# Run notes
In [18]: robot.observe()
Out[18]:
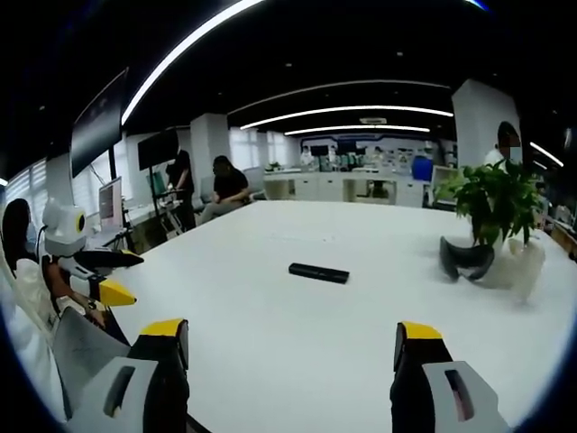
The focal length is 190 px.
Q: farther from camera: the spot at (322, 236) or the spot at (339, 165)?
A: spot at (339, 165)
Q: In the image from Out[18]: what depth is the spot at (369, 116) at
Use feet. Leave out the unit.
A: 13.2
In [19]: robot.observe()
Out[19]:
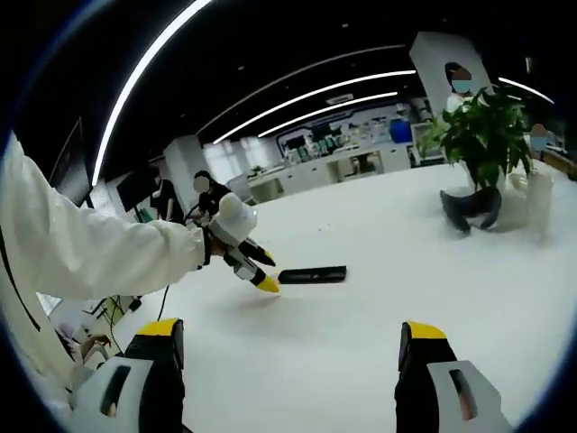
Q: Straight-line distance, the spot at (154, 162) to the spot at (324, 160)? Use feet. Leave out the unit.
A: 12.2
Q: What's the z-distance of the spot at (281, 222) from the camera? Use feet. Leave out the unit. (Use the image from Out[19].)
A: 2.6
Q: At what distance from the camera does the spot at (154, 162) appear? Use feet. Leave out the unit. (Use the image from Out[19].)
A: 10.9
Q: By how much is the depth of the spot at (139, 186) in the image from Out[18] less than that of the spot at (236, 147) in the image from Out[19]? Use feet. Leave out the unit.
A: 6.8
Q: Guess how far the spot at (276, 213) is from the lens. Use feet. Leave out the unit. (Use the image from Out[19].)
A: 3.0
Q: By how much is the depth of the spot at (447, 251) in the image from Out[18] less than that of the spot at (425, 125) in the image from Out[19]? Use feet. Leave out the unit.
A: 4.0
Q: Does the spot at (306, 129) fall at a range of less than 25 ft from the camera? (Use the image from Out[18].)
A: yes
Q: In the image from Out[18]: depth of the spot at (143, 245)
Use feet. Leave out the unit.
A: 5.9
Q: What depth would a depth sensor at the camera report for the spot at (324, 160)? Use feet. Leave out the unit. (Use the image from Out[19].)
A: 7.8
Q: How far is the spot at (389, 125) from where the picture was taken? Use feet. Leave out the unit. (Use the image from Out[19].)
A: 7.2
